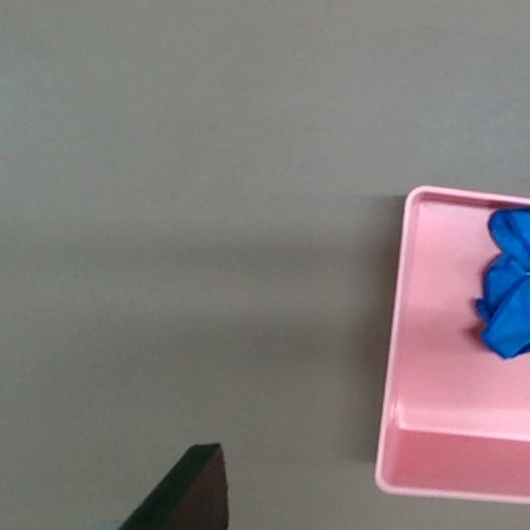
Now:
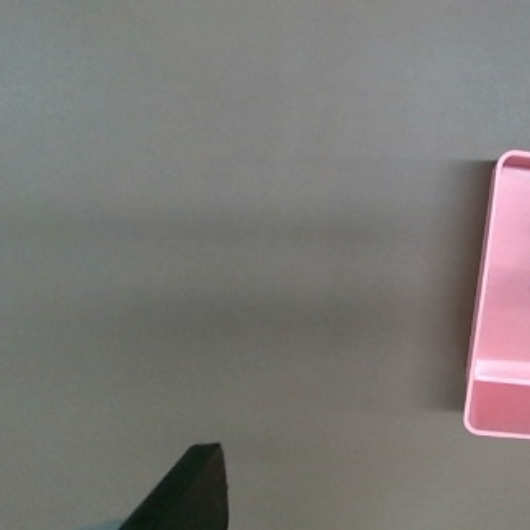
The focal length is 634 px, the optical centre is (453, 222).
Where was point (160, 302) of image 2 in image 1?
[61, 348]
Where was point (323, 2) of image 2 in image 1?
[234, 30]
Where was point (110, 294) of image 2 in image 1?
[6, 339]
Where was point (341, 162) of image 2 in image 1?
[255, 197]
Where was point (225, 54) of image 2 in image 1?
[131, 84]
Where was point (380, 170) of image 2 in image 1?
[296, 206]
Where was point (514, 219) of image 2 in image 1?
[440, 256]
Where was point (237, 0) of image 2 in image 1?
[143, 28]
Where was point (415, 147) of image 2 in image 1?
[333, 181]
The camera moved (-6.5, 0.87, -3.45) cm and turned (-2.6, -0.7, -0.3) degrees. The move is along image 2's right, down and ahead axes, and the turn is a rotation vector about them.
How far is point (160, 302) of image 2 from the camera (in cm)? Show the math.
Same point in image 1: (61, 348)
Lens distortion: too large to triangulate
Depth by eye ≈ 61.0 cm
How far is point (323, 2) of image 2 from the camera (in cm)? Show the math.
Same point in image 1: (234, 30)
Lens distortion: small
With the camera's turn undone = (234, 30) rotated by (2.6, 0.7, 0.3) degrees = (241, -2)
Parallax in x = 241 - 323 = -82 px
Pixels from centre = 241 - 453 = -212 px
Depth = (focal length * move right - pixels from centre * move ahead) / parallax = (634 * (-6.5) - (-212) * (-3.45)) / (-82) = (-4121 - 731.4) / (-82) = -4852.4 / (-82) = 59.2 cm
